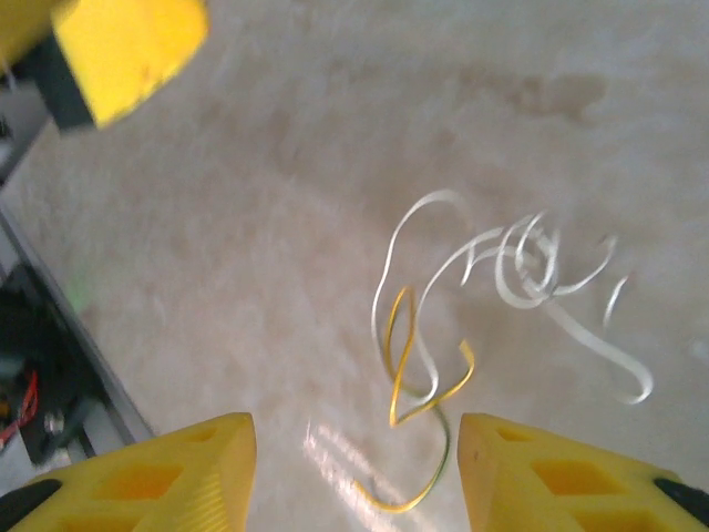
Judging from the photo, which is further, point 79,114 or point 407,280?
point 407,280

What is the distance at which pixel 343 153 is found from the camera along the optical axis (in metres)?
0.26

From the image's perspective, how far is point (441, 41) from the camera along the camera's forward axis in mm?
255

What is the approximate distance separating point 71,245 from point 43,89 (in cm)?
26.0

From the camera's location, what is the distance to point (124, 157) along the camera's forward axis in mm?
387

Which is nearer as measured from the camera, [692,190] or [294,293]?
[692,190]

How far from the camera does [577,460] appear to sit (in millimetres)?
70

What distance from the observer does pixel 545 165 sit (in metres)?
0.20

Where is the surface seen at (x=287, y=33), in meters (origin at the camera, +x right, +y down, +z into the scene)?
(-0.051, -0.181, 0.330)

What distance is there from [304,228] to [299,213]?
0.01 meters

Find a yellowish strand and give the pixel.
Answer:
[406, 365]

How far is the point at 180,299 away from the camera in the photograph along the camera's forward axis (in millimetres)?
292

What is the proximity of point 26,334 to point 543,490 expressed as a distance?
0.38 m

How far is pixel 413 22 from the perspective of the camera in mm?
271

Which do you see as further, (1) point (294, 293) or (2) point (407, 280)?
(1) point (294, 293)

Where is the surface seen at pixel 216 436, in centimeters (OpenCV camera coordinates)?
(-2.5, 3.0, 7.8)

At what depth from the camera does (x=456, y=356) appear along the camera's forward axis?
19.4 centimetres

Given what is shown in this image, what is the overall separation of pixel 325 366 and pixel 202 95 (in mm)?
261
